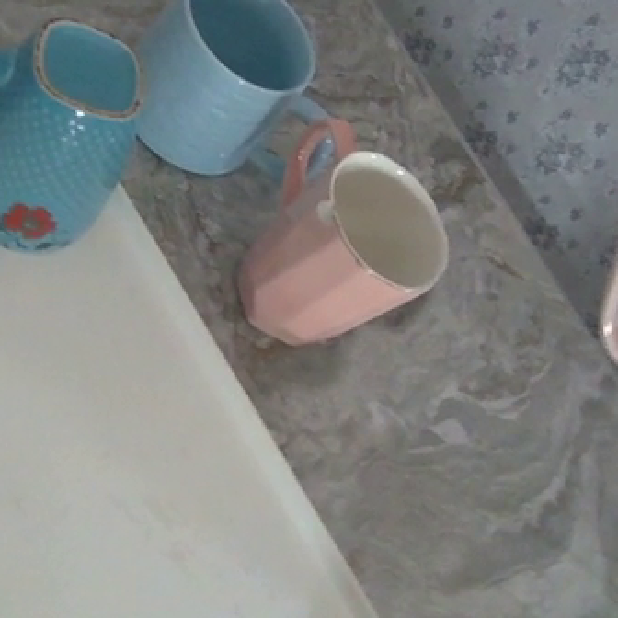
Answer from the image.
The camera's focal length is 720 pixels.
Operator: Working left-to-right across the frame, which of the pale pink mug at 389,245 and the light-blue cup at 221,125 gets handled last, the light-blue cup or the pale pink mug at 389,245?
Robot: the pale pink mug
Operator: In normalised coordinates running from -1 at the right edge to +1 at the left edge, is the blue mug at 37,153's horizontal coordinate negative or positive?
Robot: positive
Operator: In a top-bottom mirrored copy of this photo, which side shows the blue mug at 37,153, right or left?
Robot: left
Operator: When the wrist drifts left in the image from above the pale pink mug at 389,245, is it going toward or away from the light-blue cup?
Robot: toward
